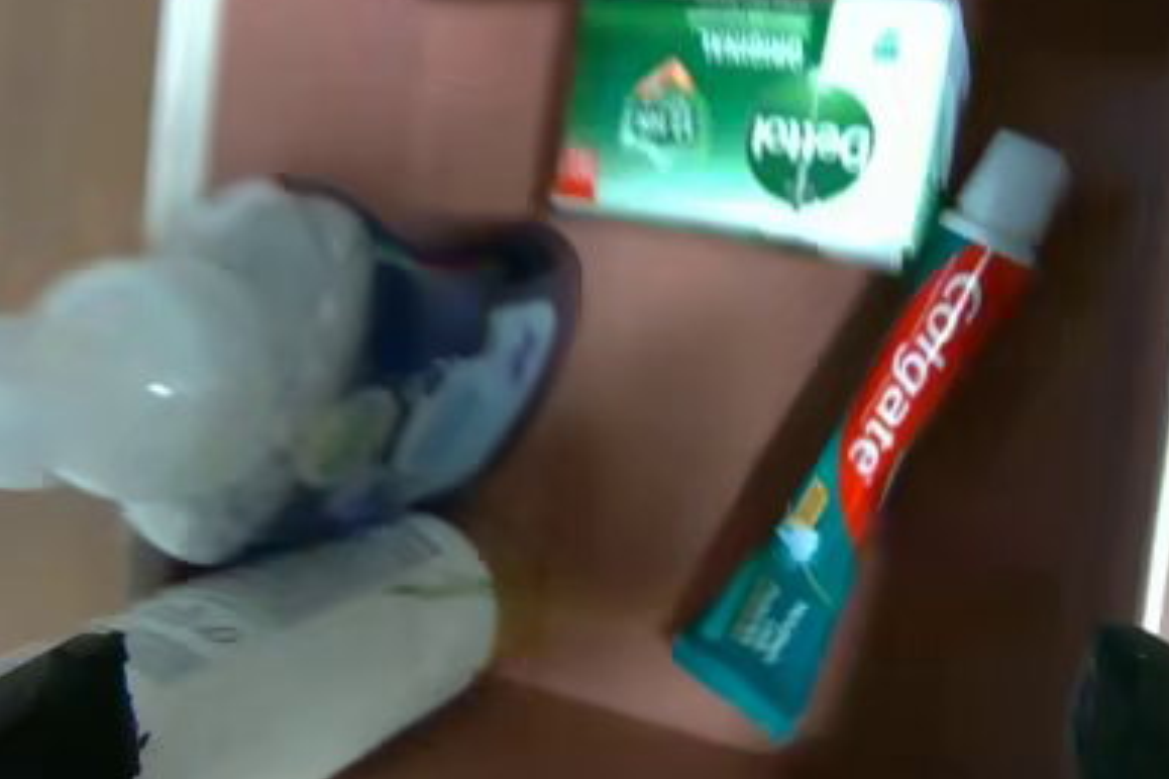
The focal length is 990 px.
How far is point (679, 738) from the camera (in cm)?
25.0
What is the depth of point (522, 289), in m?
0.24
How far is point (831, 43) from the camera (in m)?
0.20
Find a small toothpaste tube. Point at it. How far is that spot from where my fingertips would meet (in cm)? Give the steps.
Where the fingertips would meet: at (574, 681), depth ~ 9.5 cm
Small toothpaste tube: at (752, 647), depth ~ 21.7 cm
Ahead = object depth - fingertip depth = 21.7 - 9.5 = 12.2 cm
Right of the fingertips ~ 3.8 cm
Down from the fingertips ~ 3.6 cm
Total distance = sqrt(ahead**2 + right**2 + down**2) = sqrt(12.2**2 + 3.8**2 + 3.6**2) = 13.3 cm
